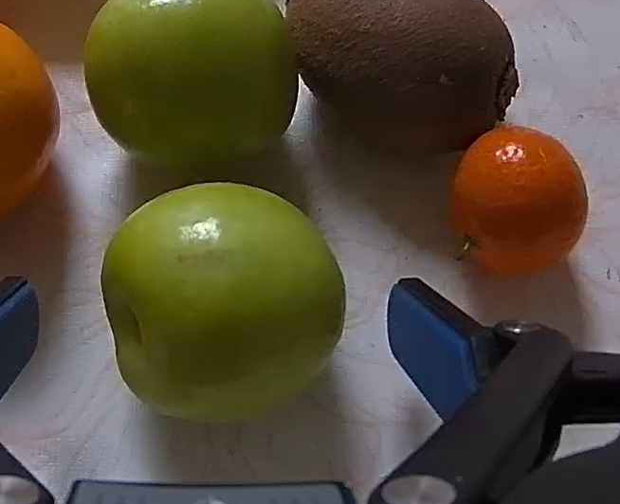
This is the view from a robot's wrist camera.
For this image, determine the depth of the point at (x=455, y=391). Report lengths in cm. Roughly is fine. roughly 11 centimetres
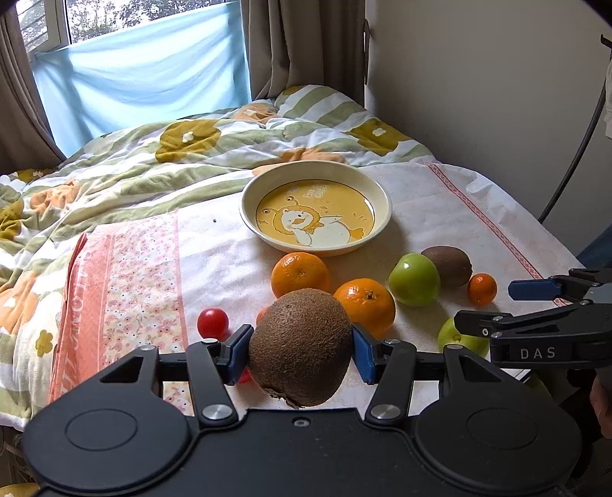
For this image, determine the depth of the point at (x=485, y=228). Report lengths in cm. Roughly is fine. roughly 39 centimetres
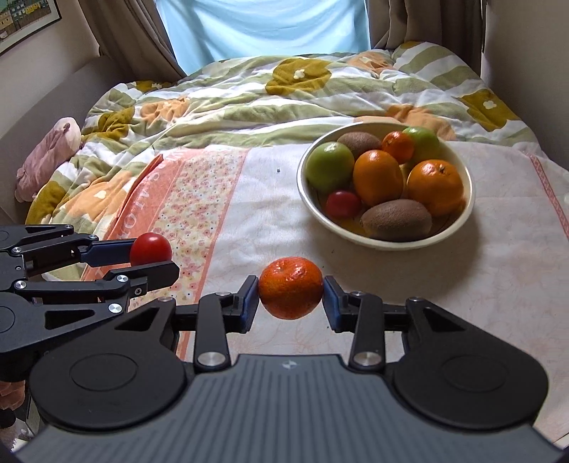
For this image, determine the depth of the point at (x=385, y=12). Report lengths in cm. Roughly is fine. roughly 89 centimetres
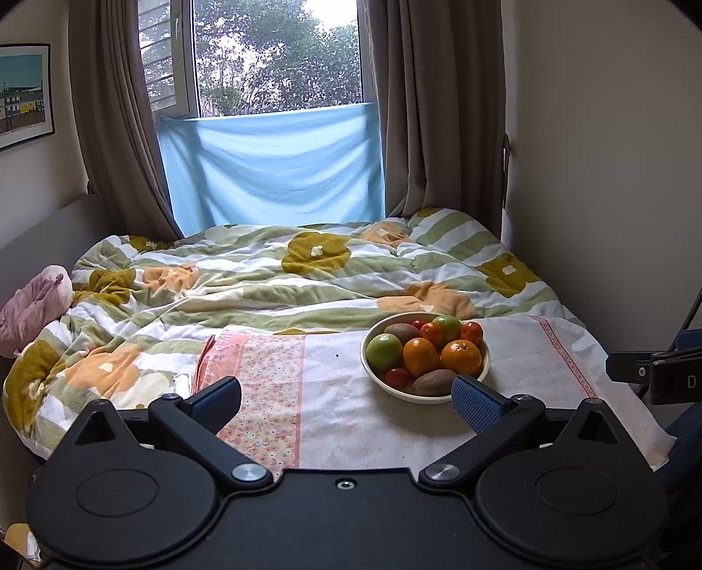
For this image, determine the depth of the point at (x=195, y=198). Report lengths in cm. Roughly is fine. roughly 162 centimetres
